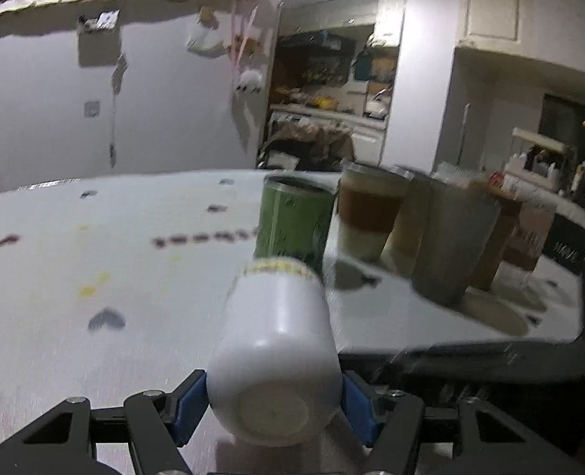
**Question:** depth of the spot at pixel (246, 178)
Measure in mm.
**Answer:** 680 mm.

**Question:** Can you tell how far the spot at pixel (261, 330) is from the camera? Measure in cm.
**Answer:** 11.5 cm.

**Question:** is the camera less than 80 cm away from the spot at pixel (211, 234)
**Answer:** Yes.

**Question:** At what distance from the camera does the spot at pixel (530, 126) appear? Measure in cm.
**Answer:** 170.4 cm.

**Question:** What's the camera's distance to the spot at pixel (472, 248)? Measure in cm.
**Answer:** 29.5 cm.

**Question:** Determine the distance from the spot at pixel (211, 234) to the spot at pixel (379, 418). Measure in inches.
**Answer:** 13.1 in.

